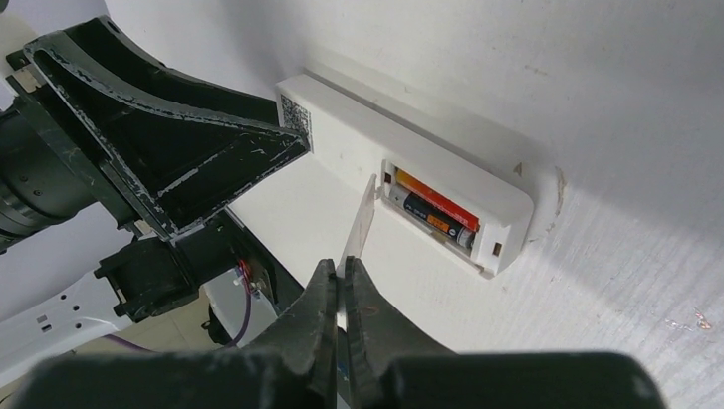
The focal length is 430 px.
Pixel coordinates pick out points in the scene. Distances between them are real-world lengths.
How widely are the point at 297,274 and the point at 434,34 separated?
11.37 inches

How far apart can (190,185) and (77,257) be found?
0.698m

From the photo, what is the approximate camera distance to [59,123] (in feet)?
0.610

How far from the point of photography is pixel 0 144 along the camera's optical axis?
0.199 meters

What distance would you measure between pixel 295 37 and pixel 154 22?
0.268 meters

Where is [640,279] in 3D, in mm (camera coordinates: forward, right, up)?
(140, 90, -24)

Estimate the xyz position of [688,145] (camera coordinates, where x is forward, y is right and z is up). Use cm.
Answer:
(11.5, 8.5, 1.5)

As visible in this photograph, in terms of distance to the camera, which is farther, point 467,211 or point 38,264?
point 38,264

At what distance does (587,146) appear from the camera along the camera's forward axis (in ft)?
0.446

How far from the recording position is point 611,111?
126 mm

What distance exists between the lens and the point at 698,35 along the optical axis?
104 millimetres

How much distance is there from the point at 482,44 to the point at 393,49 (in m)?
0.046

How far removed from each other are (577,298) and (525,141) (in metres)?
0.063

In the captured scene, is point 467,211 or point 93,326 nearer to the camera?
point 467,211

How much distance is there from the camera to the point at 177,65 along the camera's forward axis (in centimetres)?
42.2

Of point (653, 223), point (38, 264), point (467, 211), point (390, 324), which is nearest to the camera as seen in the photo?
point (390, 324)

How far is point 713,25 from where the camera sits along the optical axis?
0.332 feet

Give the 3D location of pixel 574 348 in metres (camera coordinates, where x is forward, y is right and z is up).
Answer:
(0.175, 0.086, -0.059)

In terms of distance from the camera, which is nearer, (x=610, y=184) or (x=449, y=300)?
(x=610, y=184)

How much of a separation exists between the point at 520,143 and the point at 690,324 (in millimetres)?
77

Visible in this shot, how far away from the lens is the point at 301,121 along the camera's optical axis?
0.231 metres

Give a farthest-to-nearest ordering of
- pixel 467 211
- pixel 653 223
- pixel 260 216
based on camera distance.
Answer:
1. pixel 260 216
2. pixel 467 211
3. pixel 653 223

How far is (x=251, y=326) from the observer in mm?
585
